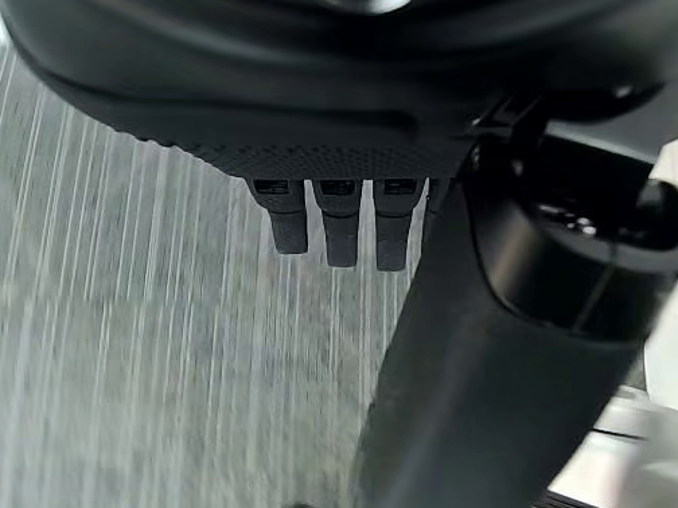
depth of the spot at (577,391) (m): 0.060
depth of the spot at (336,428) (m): 0.595
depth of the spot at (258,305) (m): 0.624
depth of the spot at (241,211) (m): 0.647
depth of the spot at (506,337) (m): 0.060
